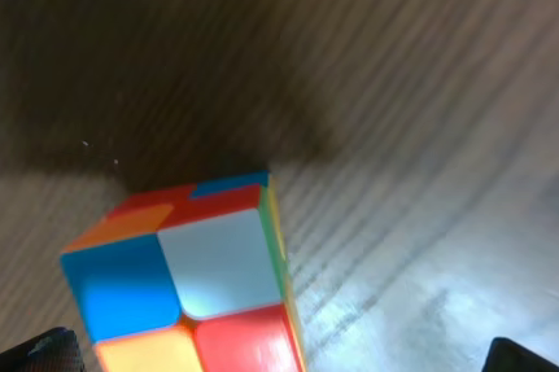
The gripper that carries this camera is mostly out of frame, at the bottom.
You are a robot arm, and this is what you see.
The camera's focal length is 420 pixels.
In the plane normal to the approach direction, the tool must move to align with the cube @ (174, 268) by 2.4 cm left and 1.9 cm up.
The cube @ (174, 268) lies ahead of the gripper tips, along the gripper axis, by 1.2 cm.
